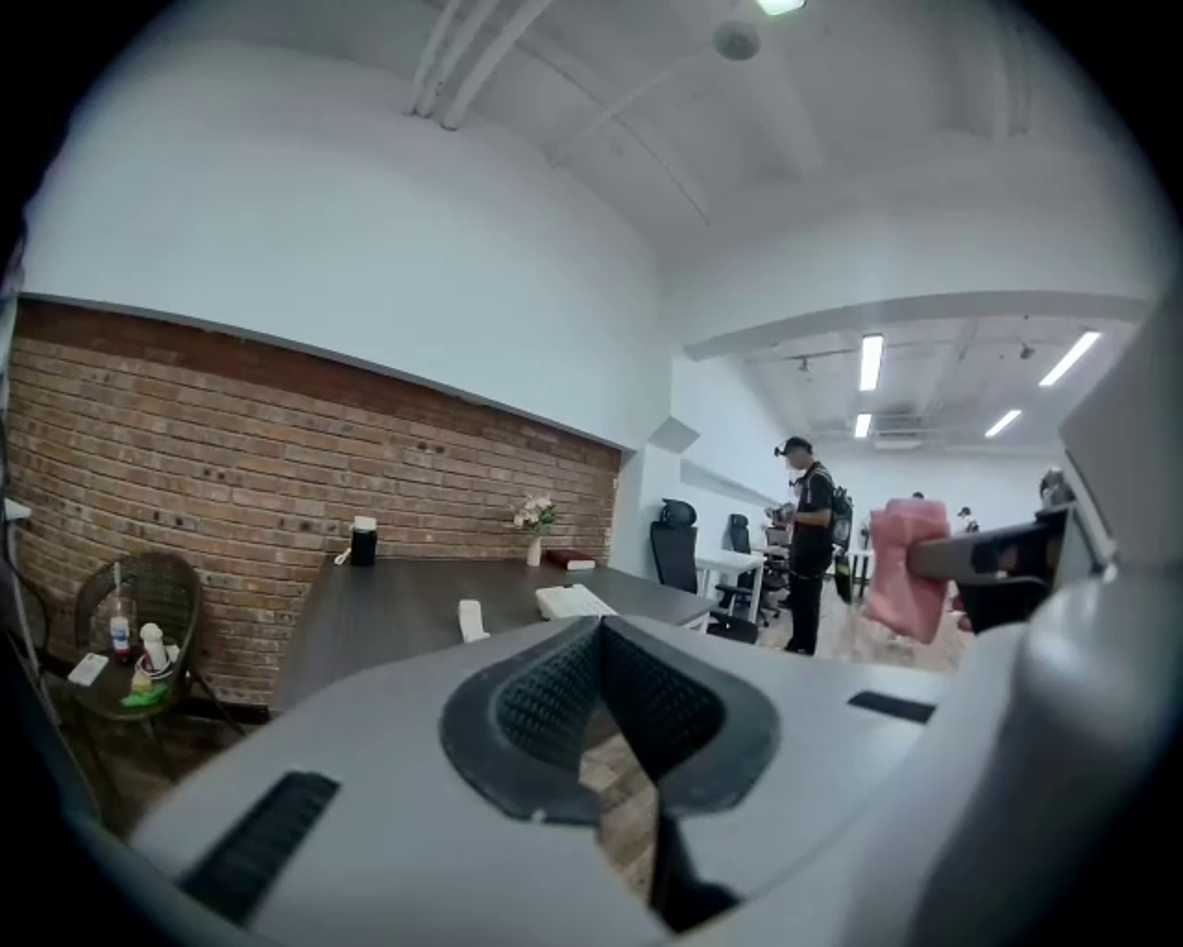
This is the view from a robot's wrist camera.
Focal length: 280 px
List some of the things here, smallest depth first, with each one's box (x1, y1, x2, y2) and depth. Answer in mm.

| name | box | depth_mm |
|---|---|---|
| white plastic object | [458, 599, 488, 644] | 537 |
| white plastic object | [536, 584, 617, 620] | 689 |
| black cup | [349, 529, 377, 566] | 736 |
| black office chair | [651, 522, 758, 644] | 1609 |
| black backpack | [832, 486, 854, 551] | 1648 |
| black office chair | [715, 514, 789, 627] | 3299 |

